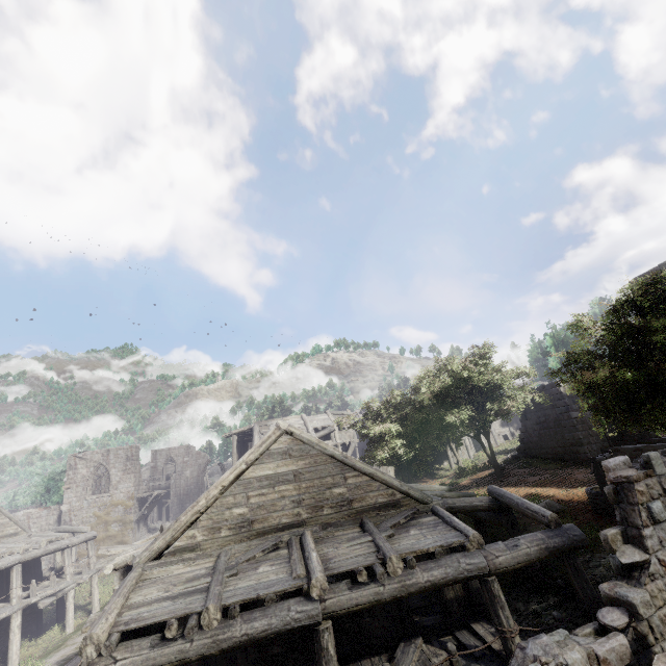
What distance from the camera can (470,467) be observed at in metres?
28.9

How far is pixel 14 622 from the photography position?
16781 mm

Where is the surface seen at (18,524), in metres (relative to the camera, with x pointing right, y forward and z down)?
(-19.76, 20.91, 12.05)

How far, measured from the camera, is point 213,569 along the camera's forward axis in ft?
27.3

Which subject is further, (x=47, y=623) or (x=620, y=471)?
(x=47, y=623)

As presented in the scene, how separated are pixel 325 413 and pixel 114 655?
26.9 m

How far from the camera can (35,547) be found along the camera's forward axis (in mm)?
19312

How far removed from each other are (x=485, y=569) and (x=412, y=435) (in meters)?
14.2

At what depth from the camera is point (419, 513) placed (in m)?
10.3

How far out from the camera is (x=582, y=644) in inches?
237

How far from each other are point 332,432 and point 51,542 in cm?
2044

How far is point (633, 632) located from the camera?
242 inches

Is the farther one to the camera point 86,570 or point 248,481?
point 86,570

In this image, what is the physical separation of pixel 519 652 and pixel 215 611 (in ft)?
19.3

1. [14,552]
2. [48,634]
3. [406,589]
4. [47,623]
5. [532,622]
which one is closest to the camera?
[406,589]

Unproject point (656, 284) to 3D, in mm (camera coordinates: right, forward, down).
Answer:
(10294, 10609, -1542)

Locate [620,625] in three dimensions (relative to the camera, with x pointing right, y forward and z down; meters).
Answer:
(5.38, 6.23, 5.48)

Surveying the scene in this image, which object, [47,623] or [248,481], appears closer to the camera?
[248,481]

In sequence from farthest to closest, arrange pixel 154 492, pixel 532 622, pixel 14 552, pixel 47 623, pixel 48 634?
pixel 154 492
pixel 47 623
pixel 48 634
pixel 14 552
pixel 532 622

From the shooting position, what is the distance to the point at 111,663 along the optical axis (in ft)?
21.0

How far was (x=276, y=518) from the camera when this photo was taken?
9.88 meters

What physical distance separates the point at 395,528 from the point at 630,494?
5632 mm

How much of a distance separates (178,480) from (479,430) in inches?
1988
